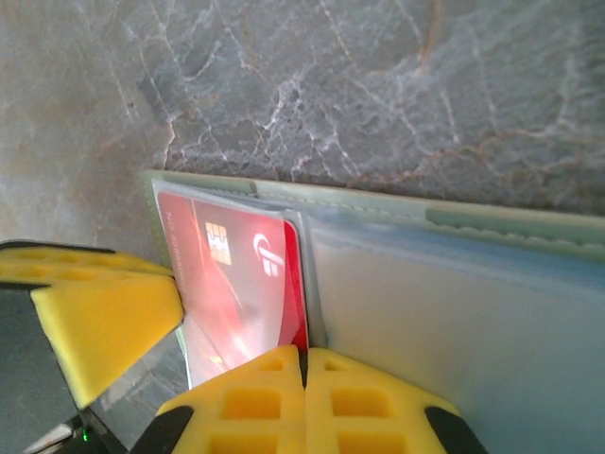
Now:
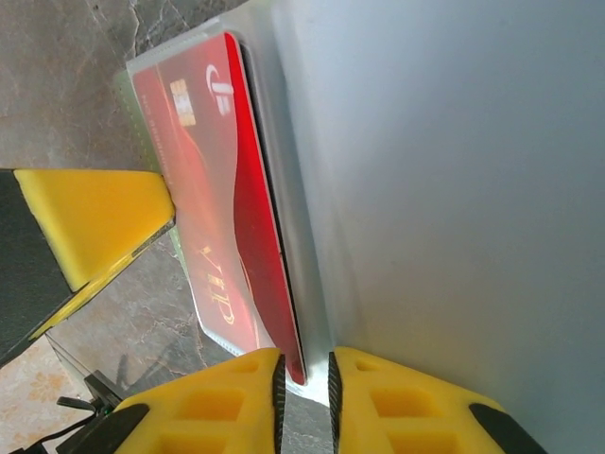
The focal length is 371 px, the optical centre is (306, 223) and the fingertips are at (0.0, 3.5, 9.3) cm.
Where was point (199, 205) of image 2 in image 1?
[220, 324]
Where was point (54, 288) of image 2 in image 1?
[60, 404]
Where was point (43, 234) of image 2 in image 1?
[54, 354]
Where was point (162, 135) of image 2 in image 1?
[183, 252]
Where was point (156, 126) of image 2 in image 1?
[178, 242]
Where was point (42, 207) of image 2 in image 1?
[55, 329]
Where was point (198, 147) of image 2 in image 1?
[231, 283]
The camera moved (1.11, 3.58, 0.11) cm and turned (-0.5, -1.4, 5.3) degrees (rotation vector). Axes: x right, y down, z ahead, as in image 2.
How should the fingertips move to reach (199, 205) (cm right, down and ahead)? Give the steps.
Same point in image 1: (220, 324)
Lens distortion: small
Without the rotation = (220, 324) rotated by (0.5, 1.4, -5.3) degrees = (239, 327)
Shift in y = 327 - 205 = 122 px
Pixels from centre = 327 - 223 = 104 px
Depth = (focal length · move down - pixels from centre · move ahead) / shift = (371 · 3.58 - 104 · 0.11) / 122 = (1328.18 - 11.44) / 122 = 1316.74 / 122 = 10.8 cm
Right of the camera = (x - centre x) · depth / focal length = (199 - 306) · 10.8 / 371 = -3.1 cm
Down from the camera = (y - centre y) · depth / focal length = (205 - 223) · 10.8 / 371 = -0.5 cm
From the fingertips = (right, down, depth) - fingertips = (-3.1, -0.5, 10.8) - (0.0, 3.5, 9.3) = (-3.1, -4.0, 1.5) cm
If I closed now, would that point be between the fingertips? no
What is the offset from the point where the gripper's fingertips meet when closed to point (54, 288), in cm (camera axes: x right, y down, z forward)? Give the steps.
Same point in image 1: (60, 404)
Lens distortion: small
Without the rotation = (60, 404) rotated by (0.5, 1.4, -5.3) degrees = (91, 418)
Shift in y = 418 - 288 = 130 px
Pixels from centre = 418 - 223 = 195 px
Depth = (focal length · move down - pixels from centre · move ahead) / shift = (371 · 3.58 - 195 · 0.11) / 130 = (1328.18 - 21.45) / 130 = 1306.73 / 130 = 10.1 cm
Right of the camera = (x - centre x) · depth / focal length = (54 - 306) · 10.1 / 371 = -6.9 cm
Down from the camera = (y - centre y) · depth / focal length = (288 - 223) · 10.1 / 371 = 1.8 cm
From the fingertips = (right, down, depth) - fingertips = (-6.9, 1.8, 10.1) - (0.0, 3.5, 9.3) = (-6.9, -1.7, 0.8) cm
If I closed now, would that point be between the fingertips? no
